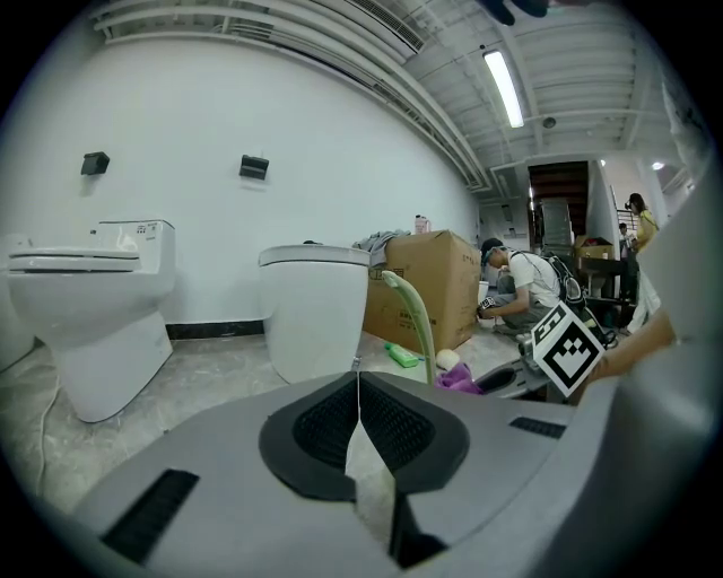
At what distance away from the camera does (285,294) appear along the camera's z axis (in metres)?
0.46

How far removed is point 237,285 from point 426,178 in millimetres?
2465

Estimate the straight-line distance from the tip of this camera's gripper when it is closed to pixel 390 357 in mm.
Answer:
791

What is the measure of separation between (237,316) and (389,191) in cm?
169.8

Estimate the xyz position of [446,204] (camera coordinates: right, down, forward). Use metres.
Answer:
(1.401, -1.395, 2.379)

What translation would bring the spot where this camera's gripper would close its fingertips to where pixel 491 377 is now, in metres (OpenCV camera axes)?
(0.195, 0.078, 0.096)

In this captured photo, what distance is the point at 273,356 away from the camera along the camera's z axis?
1.938ft

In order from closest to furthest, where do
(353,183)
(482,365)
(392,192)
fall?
1. (482,365)
2. (353,183)
3. (392,192)

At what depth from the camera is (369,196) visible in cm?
142.5

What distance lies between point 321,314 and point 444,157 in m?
3.44

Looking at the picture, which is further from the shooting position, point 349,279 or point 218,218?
point 218,218

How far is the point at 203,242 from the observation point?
753mm

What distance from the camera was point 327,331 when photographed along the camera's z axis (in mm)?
484

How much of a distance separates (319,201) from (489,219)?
5286 mm

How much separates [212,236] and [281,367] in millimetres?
849

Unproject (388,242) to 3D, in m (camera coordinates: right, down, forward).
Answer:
(0.181, -0.312, 1.034)

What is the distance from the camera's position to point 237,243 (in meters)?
0.87

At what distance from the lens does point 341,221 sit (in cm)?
128.3

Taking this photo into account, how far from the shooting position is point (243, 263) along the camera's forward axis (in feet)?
2.98

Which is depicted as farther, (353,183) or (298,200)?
(353,183)

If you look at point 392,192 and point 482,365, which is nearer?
point 482,365

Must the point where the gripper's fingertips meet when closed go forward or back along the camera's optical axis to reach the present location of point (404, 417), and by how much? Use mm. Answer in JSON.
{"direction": "back", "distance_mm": 42}

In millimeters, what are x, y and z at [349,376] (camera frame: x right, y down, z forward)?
(-6, 53, 101)

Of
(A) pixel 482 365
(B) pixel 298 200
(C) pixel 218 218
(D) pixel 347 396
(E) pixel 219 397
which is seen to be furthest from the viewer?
(B) pixel 298 200

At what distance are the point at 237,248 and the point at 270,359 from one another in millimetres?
680

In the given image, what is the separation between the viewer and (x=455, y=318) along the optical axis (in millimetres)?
844

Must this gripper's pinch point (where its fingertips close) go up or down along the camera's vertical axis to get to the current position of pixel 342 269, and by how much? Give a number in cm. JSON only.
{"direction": "up", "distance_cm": 11.5}
